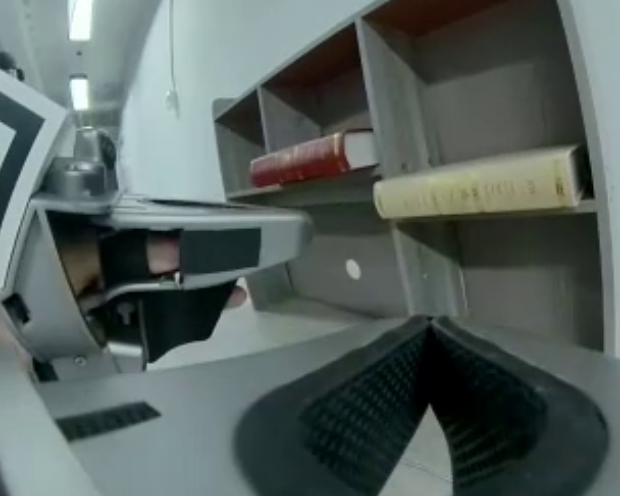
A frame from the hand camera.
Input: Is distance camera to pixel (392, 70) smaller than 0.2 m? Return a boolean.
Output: False
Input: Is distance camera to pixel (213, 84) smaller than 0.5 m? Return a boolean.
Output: False
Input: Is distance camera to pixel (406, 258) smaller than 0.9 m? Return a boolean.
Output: True
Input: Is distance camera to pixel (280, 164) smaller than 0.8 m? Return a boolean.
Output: True
